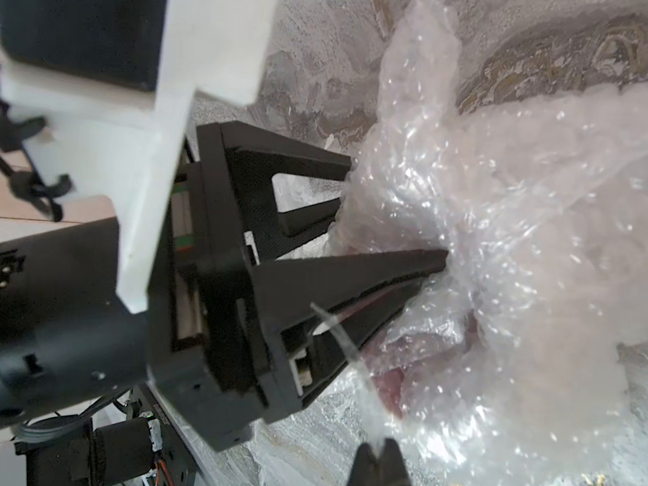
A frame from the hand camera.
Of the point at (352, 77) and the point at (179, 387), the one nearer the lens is the point at (179, 387).
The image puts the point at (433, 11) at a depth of 12.1 centimeters.
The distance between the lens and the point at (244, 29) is 8.4 centimeters.
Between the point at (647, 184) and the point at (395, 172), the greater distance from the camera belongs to the point at (395, 172).
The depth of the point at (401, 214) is 12.9 centimeters.
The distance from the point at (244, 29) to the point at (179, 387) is 8.5 centimeters.
